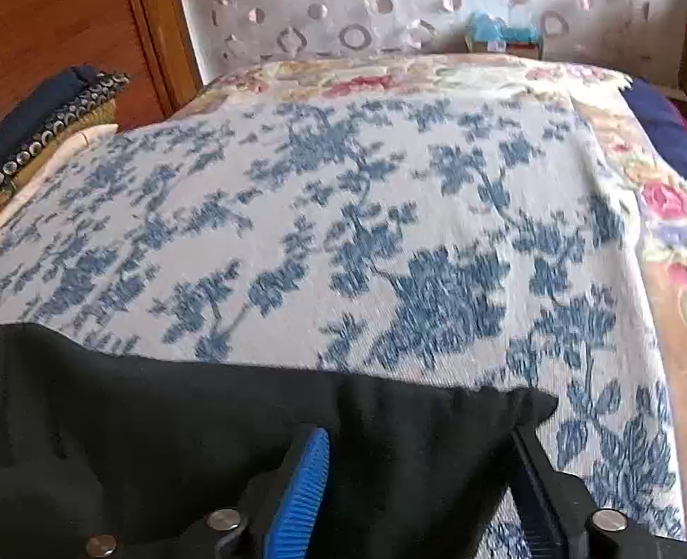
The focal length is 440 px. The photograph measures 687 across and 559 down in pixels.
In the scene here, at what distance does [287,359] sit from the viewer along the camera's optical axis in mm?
193

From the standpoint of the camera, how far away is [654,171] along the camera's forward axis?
0.719 meters

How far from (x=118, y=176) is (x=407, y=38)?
1894 millimetres

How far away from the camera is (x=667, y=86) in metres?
1.566

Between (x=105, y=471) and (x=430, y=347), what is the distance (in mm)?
146

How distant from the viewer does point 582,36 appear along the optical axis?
5.233 feet

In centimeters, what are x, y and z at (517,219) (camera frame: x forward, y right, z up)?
(23.5, 9.6, 3.5)

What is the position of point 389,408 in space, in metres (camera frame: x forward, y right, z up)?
(0.149, 0.015, -0.044)

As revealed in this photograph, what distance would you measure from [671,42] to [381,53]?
55.05 inches

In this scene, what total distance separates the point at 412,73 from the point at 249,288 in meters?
1.227

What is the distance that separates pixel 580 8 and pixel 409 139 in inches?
74.89

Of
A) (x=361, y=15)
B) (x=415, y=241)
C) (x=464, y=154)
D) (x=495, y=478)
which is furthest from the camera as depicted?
(x=361, y=15)

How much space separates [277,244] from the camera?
0.253 m

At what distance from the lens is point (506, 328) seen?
184mm

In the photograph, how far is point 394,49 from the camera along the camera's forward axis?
6.365ft

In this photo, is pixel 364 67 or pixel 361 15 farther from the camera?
pixel 361 15

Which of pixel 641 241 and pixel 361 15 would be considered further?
pixel 361 15

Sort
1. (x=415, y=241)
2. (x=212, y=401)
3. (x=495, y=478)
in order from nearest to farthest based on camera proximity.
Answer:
(x=495, y=478) < (x=212, y=401) < (x=415, y=241)

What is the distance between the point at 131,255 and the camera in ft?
0.914

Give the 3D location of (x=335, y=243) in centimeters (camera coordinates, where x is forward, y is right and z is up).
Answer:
(24.4, -0.5, 2.0)

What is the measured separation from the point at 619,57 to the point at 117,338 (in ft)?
7.228

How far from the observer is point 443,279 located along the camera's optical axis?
0.693 feet

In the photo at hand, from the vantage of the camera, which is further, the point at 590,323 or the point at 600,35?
the point at 600,35
